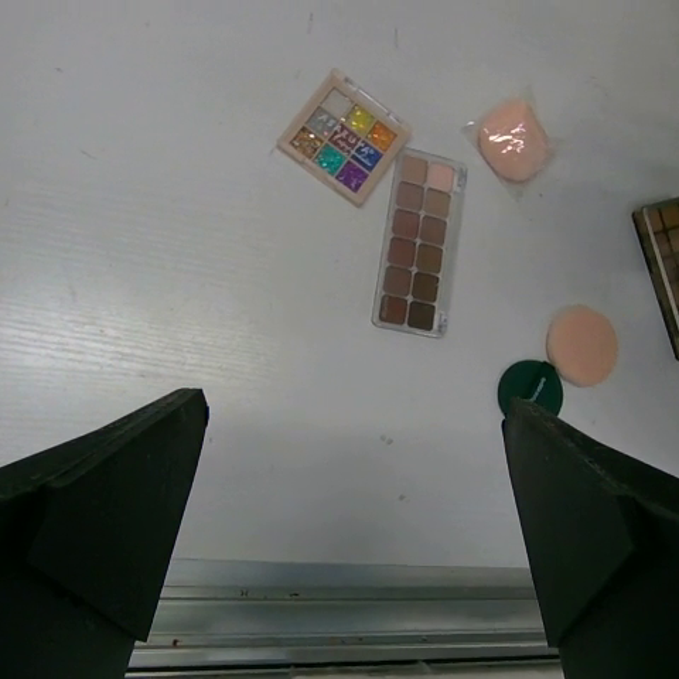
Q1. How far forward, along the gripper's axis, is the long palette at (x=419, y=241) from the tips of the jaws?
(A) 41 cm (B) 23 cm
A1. B

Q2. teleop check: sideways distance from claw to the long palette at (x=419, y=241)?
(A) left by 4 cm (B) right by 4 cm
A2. B

